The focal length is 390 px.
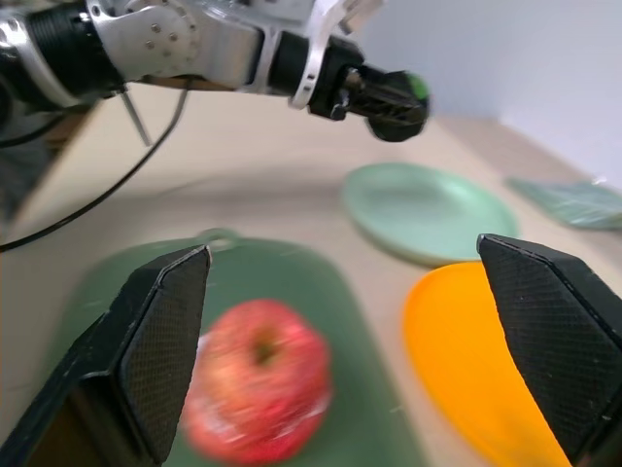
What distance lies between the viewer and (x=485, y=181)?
0.557 meters

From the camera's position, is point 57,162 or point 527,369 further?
point 57,162

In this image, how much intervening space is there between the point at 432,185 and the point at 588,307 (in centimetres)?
45.4

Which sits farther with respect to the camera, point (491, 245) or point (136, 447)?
point (491, 245)

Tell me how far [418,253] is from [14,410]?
0.315 meters

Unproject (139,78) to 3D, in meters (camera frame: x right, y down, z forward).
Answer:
(-0.121, -0.111, 0.275)

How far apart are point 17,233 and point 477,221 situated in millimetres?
457

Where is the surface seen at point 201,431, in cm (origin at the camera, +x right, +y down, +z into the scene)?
(-4.8, 9.1, 17.4)

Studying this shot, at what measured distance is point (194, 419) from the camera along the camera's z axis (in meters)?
0.176

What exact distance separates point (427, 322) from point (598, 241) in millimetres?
304

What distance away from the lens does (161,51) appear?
261 millimetres

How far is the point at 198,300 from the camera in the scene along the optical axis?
0.089 meters

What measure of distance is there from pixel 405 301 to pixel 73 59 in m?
0.301

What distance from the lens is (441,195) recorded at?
1.599 feet

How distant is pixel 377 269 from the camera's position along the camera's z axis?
354mm

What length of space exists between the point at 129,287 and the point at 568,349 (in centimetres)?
7.9

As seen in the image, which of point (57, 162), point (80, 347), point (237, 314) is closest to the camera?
point (80, 347)

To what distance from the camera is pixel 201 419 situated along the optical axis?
173mm

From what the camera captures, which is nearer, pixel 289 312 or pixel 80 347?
pixel 80 347

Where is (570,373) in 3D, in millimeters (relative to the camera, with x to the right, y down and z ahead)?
(46, 25, 67)

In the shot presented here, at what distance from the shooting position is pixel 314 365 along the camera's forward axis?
0.183 metres

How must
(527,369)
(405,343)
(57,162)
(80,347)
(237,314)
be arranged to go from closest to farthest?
(80,347) → (527,369) → (237,314) → (405,343) → (57,162)

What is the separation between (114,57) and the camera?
255 millimetres
